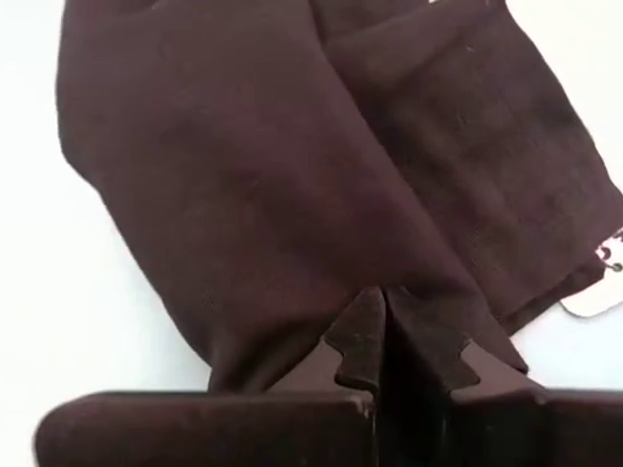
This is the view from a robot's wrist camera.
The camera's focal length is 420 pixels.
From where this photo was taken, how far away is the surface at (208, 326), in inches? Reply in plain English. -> From the viewpoint of this photo, the surface at (208, 326) is 4.6 inches away.
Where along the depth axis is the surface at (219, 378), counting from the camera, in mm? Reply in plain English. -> The depth of the surface at (219, 378) is 112 millimetres.
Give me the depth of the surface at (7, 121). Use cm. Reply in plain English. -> The surface at (7, 121) lies at roughly 13.9 centimetres from the camera.
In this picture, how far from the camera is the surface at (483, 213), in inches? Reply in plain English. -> The depth of the surface at (483, 213) is 4.7 inches.
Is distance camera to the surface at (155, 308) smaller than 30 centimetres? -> Yes
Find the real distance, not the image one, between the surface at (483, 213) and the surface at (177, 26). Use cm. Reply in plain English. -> Measured in 3D, the distance from the surface at (483, 213) to the surface at (177, 26) is 11.3 centimetres.
